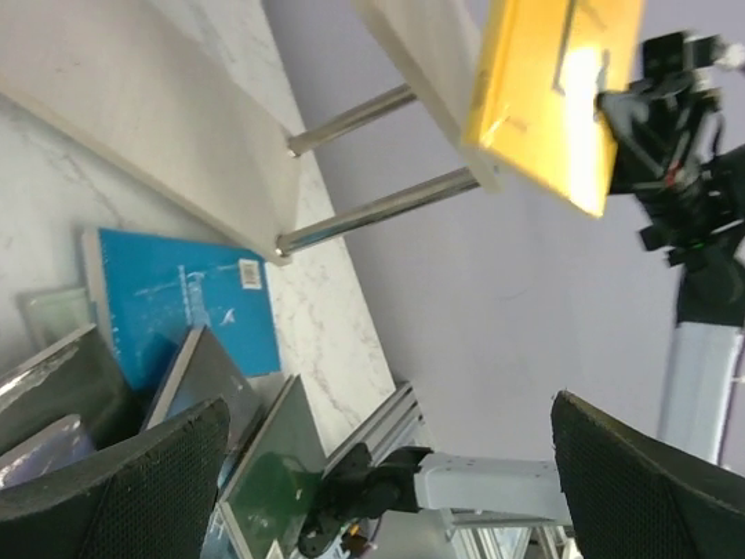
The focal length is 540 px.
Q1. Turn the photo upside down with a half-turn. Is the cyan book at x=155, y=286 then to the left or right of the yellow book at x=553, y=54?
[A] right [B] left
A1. [A] right

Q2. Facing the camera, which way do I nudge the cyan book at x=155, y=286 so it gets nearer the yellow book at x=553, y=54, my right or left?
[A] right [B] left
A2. [B] left

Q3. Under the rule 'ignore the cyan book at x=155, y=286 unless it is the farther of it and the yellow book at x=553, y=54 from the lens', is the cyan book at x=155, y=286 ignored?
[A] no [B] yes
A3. [A] no

